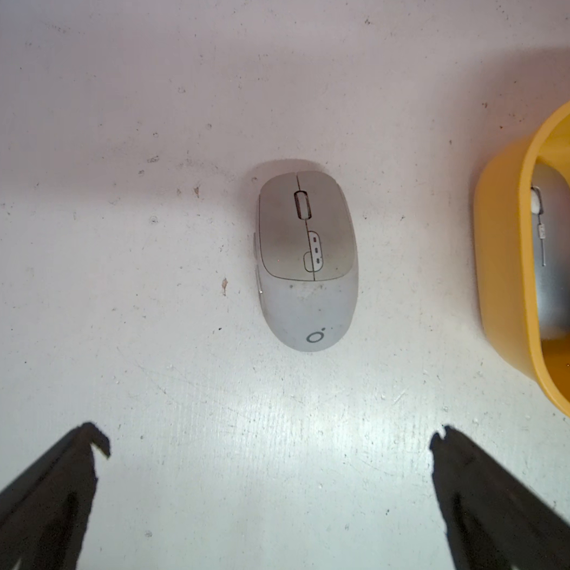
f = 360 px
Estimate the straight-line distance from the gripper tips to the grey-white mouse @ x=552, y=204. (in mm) About 235 mm from the grey-white mouse @ x=552, y=204.
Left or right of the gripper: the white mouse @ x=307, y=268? Should be right.
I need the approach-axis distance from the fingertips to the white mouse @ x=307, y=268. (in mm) 122 mm along the approach axis.
